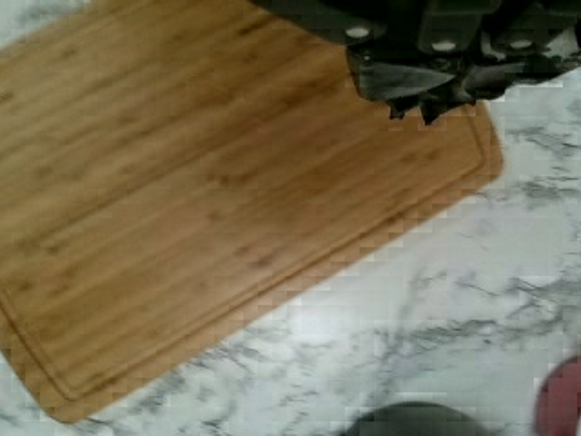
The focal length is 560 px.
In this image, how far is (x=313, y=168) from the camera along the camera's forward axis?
44.3 cm

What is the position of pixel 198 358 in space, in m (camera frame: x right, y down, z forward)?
(-0.071, 0.110, 0.442)

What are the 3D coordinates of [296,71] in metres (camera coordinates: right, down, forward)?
(0.005, -0.119, 0.454)

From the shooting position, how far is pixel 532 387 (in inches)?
17.71

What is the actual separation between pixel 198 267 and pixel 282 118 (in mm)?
134

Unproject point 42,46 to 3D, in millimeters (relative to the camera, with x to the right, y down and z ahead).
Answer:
(-198, -138, 459)

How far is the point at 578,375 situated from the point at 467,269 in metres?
0.11

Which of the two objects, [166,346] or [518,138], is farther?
[518,138]

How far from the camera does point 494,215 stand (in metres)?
0.46

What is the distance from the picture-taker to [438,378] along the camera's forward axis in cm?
44.7

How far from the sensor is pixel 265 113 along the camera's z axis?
44.9 cm

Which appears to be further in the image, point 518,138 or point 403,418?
point 518,138

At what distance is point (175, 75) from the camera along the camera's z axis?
1.487ft

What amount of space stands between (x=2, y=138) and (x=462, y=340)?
0.40 meters

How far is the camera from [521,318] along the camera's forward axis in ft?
1.49

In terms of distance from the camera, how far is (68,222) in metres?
0.44

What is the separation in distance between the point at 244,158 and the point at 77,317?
17.3cm

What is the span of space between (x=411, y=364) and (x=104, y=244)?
0.846ft

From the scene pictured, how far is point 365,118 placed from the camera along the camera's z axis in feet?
1.47

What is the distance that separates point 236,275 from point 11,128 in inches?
8.31
